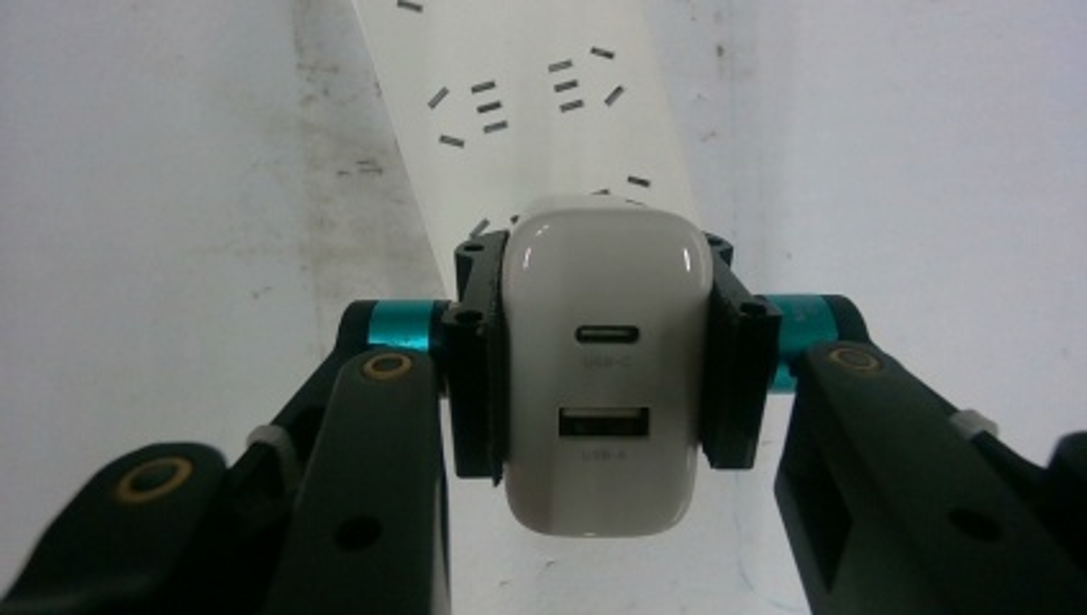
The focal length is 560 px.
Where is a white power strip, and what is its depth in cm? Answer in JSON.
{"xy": [521, 90], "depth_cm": 17.4}
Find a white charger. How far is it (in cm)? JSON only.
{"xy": [606, 260], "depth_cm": 9.1}
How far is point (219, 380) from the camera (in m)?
0.20
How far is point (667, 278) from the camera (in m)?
0.09
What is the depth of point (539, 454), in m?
0.10
